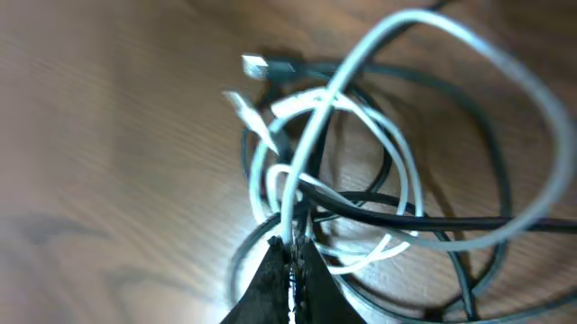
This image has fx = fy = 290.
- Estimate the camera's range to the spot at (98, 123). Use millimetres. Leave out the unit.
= 230
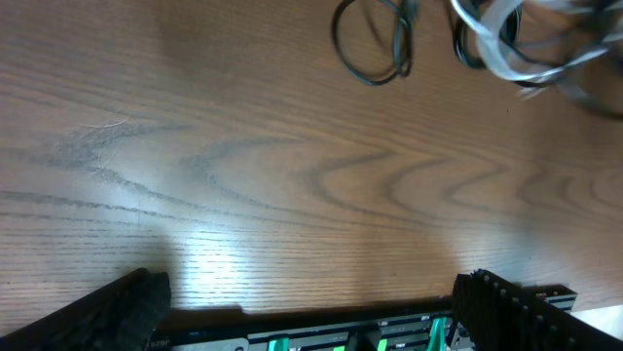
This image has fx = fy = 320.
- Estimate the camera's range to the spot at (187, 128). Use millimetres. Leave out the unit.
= 273
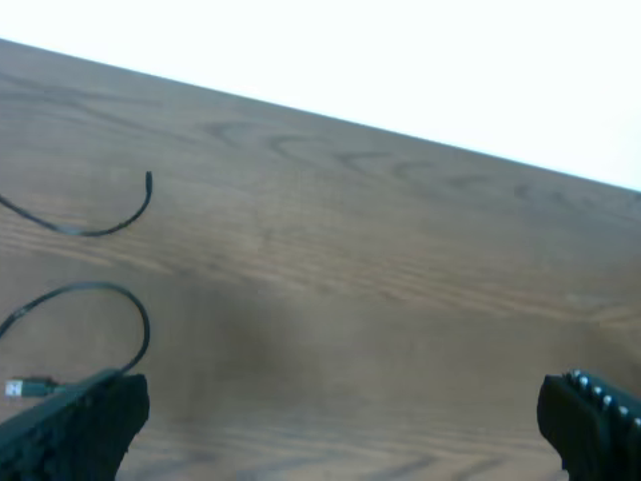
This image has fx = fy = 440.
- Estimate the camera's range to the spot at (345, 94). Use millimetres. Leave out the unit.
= 702
